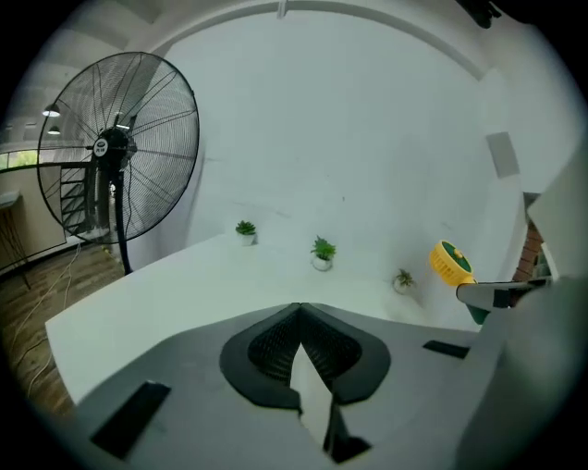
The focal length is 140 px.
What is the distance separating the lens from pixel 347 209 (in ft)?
1.496

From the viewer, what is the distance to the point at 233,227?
21.02 inches

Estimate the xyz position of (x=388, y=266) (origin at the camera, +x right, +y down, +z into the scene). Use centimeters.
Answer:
(36.4, 12.3, 46.8)

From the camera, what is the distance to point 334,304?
30.9cm

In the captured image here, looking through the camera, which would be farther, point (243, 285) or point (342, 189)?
point (342, 189)

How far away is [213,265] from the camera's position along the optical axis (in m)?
0.325

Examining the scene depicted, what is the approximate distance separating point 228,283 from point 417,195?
0.657 m

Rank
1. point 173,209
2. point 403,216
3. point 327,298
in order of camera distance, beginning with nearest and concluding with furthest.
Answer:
point 327,298 < point 403,216 < point 173,209

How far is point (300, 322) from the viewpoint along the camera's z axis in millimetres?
97

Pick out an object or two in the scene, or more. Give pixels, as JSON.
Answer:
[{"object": "fan", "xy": [450, 262]}]

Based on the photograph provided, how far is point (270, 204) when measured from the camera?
0.493 meters

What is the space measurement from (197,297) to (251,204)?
367 millimetres

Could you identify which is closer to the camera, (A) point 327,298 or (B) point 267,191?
(A) point 327,298

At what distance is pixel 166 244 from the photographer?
62.7 centimetres

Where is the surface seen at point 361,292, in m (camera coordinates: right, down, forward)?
(0.203, 0.176, 0.381)

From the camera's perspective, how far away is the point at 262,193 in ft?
1.608

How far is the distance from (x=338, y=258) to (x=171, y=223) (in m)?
0.818

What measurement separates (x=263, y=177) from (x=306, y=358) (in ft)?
1.694
